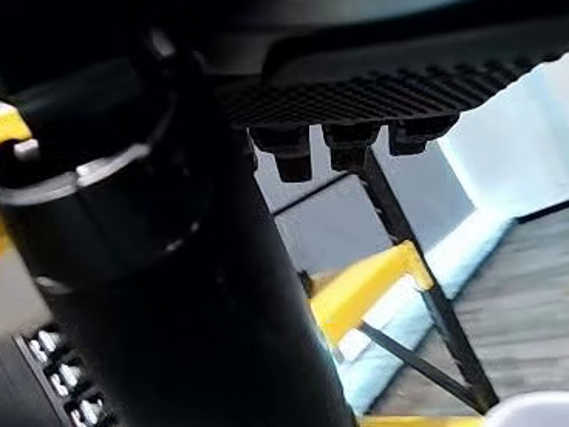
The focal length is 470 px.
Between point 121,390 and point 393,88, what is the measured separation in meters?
0.059

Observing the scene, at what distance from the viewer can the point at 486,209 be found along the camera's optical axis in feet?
7.253

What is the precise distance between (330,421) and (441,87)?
5.4cm

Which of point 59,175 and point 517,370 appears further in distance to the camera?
point 517,370

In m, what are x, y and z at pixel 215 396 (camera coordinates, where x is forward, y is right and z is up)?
(0.062, -0.010, -0.025)

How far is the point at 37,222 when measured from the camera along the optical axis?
0.054 metres

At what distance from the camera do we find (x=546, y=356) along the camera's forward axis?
1234 millimetres

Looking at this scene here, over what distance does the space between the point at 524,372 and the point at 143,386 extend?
1.407 meters

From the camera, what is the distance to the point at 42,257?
0.056 m

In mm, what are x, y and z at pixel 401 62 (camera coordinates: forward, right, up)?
(65, 15, 19)

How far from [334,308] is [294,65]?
2.031 ft

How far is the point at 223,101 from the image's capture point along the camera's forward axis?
0.078 meters

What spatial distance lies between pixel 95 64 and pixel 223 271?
0.087ft

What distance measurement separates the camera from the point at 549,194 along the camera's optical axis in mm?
1999

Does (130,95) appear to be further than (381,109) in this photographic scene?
No

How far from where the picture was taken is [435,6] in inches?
2.10

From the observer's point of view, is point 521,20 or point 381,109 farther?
point 381,109

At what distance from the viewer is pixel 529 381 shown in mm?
1175

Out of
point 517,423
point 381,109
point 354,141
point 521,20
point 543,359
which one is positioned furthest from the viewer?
point 543,359

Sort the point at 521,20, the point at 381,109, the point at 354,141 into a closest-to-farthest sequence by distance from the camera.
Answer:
1. the point at 521,20
2. the point at 381,109
3. the point at 354,141

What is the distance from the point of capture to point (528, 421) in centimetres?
38.0

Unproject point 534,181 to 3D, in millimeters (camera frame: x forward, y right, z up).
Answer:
(2023, 1067, 134)

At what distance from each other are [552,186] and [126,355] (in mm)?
2245
